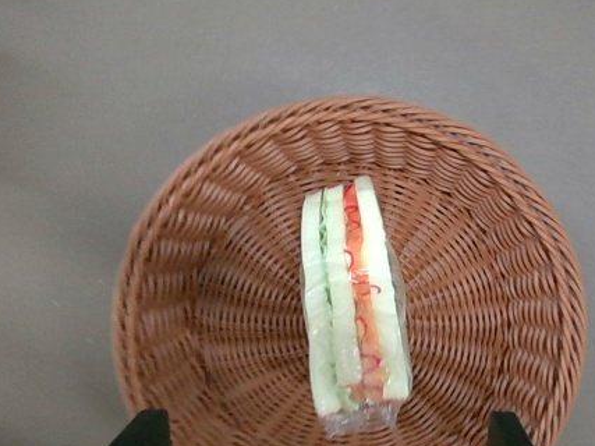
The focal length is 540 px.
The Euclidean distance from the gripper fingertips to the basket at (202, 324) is 236 millimetres.
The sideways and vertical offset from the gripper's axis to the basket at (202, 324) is 105 millimetres to the left and 36 millimetres down.
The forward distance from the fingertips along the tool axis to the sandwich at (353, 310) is 121 millimetres.
